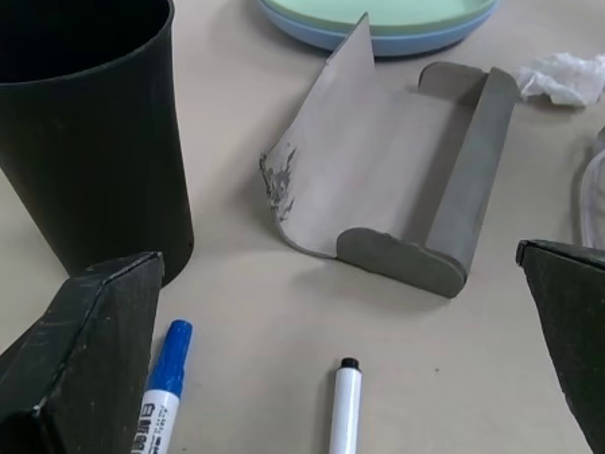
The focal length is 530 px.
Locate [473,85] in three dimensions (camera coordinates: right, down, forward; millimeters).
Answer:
(101, -84, 315)

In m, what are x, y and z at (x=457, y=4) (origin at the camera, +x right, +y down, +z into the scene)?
(0.123, -0.176, 0.417)

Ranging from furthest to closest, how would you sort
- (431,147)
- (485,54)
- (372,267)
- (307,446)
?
1. (485,54)
2. (431,147)
3. (372,267)
4. (307,446)

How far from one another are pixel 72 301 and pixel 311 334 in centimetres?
15.4

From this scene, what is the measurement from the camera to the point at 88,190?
7.17 inches

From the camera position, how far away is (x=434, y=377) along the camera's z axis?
20.6 centimetres

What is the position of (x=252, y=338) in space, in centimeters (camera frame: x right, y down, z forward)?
(-2.0, 4.5, 21.8)

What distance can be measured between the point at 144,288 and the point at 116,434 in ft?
0.087

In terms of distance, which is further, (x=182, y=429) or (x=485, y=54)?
(x=485, y=54)

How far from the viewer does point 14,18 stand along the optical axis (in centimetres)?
19.2

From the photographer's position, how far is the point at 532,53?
0.365m

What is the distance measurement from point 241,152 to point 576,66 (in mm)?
214

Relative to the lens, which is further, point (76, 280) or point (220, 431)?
point (220, 431)

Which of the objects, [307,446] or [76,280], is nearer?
[76,280]

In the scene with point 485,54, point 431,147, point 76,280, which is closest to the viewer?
point 76,280

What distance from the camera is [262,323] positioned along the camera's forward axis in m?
0.222

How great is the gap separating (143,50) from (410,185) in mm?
160

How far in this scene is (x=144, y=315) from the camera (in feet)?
0.304

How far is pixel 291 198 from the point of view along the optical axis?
0.253m

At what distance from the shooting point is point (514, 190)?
273mm

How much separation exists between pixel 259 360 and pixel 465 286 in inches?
3.69

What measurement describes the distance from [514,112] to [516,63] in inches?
2.30

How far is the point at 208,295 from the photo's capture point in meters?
0.231
